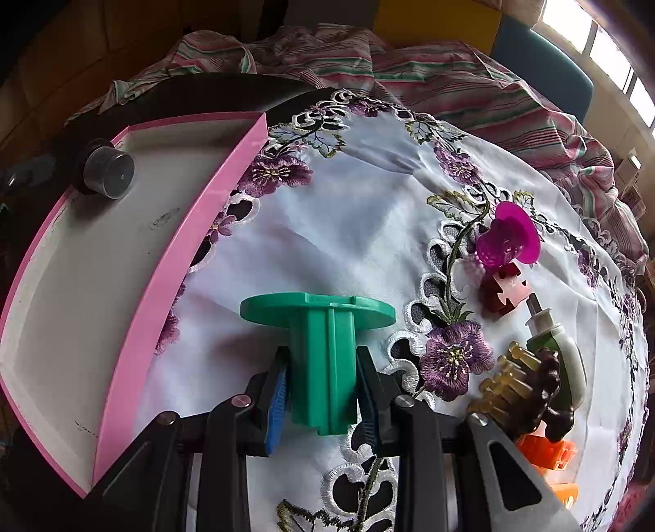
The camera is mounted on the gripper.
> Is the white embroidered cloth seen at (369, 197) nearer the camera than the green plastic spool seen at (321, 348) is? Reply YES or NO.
NO.
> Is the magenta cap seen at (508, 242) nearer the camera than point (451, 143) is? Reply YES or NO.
YES.
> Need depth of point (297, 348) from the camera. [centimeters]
10.2 cm.
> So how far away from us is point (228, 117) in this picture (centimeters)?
17.9 cm.
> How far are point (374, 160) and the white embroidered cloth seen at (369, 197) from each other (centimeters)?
5.3 cm.
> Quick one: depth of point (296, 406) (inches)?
3.7 in.
